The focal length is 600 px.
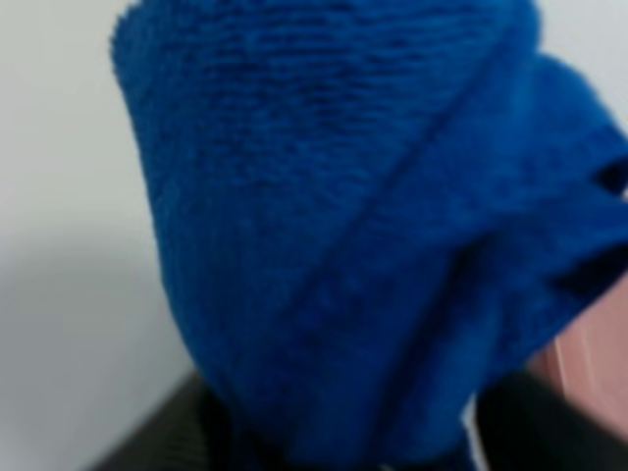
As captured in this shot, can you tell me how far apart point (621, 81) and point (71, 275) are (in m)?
0.280

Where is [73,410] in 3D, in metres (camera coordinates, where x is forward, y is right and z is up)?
(0.182, -0.072, -0.054)

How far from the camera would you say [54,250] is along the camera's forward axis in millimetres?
202

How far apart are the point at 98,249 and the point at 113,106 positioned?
60mm

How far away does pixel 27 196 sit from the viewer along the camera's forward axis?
8.19 inches

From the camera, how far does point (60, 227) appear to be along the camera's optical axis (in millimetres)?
206

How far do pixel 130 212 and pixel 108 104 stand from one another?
4.7 cm

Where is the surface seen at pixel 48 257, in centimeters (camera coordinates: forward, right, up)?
(20.1, -8.8, -0.9)

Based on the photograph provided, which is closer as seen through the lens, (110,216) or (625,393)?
(110,216)

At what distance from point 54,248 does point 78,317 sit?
0.026m

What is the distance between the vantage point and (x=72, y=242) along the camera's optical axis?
0.205 m

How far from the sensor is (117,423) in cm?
18.3

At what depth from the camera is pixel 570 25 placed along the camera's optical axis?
1.058 ft

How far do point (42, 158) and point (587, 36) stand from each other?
27.6 centimetres

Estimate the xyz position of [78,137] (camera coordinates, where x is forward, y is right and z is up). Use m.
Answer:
(0.222, -0.086, 0.035)

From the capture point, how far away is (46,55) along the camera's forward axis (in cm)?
23.4

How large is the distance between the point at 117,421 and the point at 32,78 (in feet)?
0.435

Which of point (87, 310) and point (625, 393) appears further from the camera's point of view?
point (625, 393)

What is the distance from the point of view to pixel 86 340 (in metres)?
0.192

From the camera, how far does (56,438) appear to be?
0.178 m

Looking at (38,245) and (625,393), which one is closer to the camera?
(38,245)
